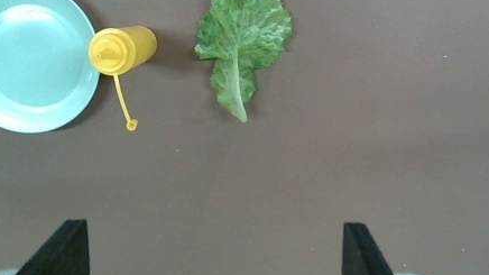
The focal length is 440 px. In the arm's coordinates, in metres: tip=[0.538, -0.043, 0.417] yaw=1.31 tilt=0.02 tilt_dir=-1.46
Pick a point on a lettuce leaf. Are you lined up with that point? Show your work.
Lettuce leaf: at (242, 39)
Where the gripper would land: (243, 82)
Gap right in the image ~ 0.001 m
Gap up in the image ~ 0.056 m
Image right, in the arm's axes = (cos(yaw), sin(yaw)) = (cos(1.31), sin(1.31)) = (0.258, 0.966)
Image up, in the arm's axes = (-sin(yaw), cos(yaw)) = (-0.966, 0.258)
Move = gap right * image right + gap up * image up = 0.001 * (0.258, 0.966) + 0.056 * (-0.966, 0.258) = (-0.054, 0.015) m
Goal = tip + move = (0.538, -0.043) + (-0.054, 0.015) = (0.484, -0.028) m
Distance to move = sqrt((-0.054)**2 + 0.015**2) = 0.056 m
Lined up (within 0.02 m)? 0.056 >= 0.02, so no
